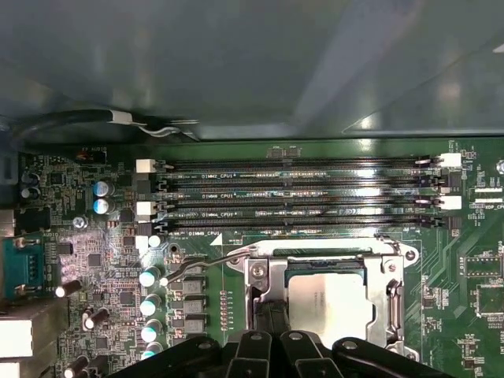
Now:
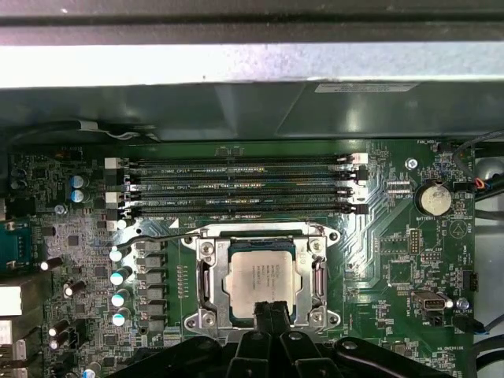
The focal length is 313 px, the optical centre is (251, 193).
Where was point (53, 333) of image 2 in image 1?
[69, 375]
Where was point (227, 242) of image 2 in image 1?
[284, 262]
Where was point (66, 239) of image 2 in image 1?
[86, 259]
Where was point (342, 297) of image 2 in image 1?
[421, 329]
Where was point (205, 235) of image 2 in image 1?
[255, 254]
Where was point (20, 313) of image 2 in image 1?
[30, 353]
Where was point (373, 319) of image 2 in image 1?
[459, 357]
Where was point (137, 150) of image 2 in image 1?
[172, 150]
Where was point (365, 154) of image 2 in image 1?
[458, 155]
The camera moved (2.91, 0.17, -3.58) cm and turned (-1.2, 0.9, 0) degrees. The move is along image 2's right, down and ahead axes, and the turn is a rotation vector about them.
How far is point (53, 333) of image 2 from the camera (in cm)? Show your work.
In image 1: (69, 375)
Lens distortion: small
Without the rotation = (69, 375) rotated by (1.2, -0.9, 0) degrees = (65, 368)
Parallax in y = 368 - 333 = 35 px
Pixels from centre = 368 - 193 = 175 px
Depth = (focal length × move down - pixels from centre × move ahead) / parallax = (313 × 0.17 - 175 × (-3.58)) / 35 = (53.21 - (-626.5)) / 35 = 679.71 / 35 = 19.4 cm
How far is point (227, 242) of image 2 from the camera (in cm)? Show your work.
In image 1: (284, 262)
Lens distortion: small
Without the rotation = (284, 262) rotated by (1.2, -0.9, 0) degrees = (279, 255)
Parallax in x = 279 - 227 = 52 px
Pixels from centre = 279 - 251 = 28 px
Depth = (focal length × move right - pixels from centre × move ahead) / parallax = (313 × 2.91 - 28 × (-3.58)) / 52 = (910.83 - (-100.24)) / 52 = 1011.07 / 52 = 19.4 cm
